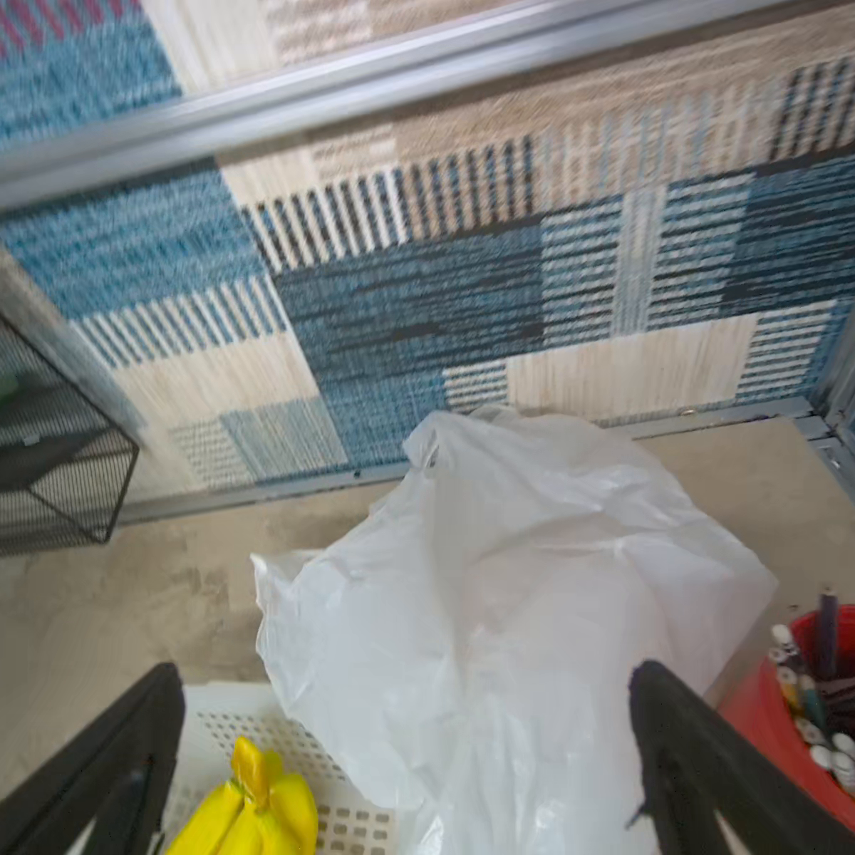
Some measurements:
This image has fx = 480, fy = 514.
In image coordinates, the white basket at [228, 710] lies on the following side of the gripper: left.
Moving the white basket at [228, 710] over to the plastic bag at [456, 639] requires a horizontal shift in the frame to the right.
Moving the banana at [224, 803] over to the plastic bag at [456, 639] requires a horizontal shift in the frame to the right.
